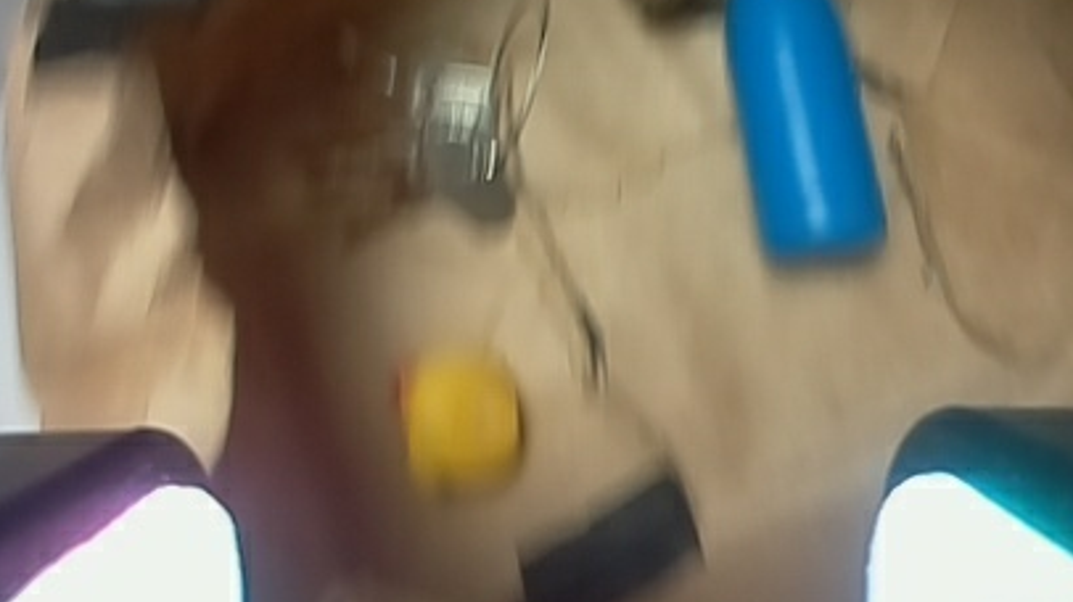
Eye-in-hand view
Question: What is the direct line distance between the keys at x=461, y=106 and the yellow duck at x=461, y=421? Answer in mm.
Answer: 88 mm

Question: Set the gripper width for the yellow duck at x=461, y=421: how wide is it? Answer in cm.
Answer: 3.0 cm

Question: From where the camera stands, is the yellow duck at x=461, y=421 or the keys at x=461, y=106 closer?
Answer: the yellow duck

